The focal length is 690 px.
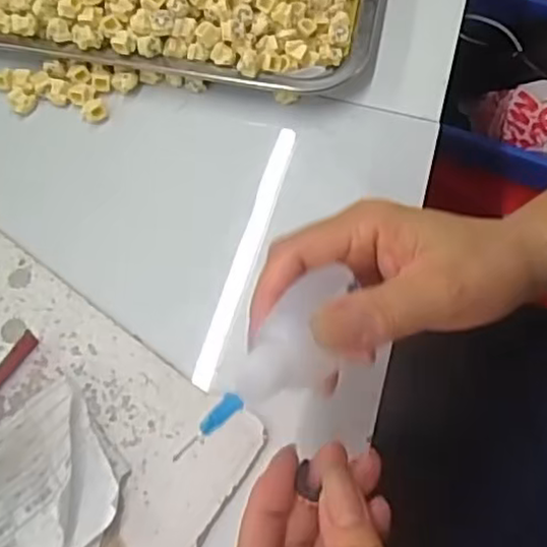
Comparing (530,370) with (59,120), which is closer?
(530,370)

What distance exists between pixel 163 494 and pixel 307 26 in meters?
0.28

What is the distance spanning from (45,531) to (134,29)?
11.04 inches

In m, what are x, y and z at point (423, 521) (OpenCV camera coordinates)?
(0.068, 0.108, 0.331)

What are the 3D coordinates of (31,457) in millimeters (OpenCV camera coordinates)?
(-114, 83, 344)

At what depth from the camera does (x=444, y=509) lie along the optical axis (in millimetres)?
332

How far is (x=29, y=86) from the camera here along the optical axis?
43.3 centimetres

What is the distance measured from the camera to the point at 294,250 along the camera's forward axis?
10.80 inches

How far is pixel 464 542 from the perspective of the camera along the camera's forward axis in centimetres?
32.3

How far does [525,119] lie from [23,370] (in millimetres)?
532

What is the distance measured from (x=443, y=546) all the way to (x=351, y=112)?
244 millimetres

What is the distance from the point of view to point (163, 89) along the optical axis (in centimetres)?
43.6

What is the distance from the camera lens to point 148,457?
346mm

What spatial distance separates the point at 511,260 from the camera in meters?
0.28

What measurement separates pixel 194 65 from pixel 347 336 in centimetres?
24.2

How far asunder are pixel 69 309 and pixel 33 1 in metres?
0.20

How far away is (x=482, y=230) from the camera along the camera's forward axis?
0.29 metres

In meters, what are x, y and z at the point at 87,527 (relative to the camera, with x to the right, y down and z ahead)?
(-0.082, 0.109, 0.329)

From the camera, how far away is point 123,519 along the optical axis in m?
0.34
